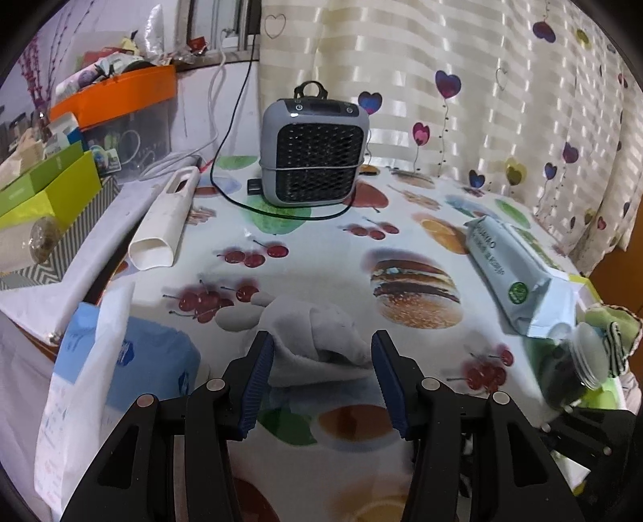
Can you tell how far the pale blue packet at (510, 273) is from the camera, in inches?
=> I'd say 8 in.
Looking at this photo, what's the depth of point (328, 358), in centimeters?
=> Depth: 13 cm.
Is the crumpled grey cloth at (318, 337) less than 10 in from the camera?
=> Yep.
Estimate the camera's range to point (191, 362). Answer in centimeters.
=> The depth is 11 cm.
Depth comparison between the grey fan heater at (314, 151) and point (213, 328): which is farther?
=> The grey fan heater at (314, 151) sits farther back.
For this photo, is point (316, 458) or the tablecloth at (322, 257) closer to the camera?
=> The closer one is point (316, 458).
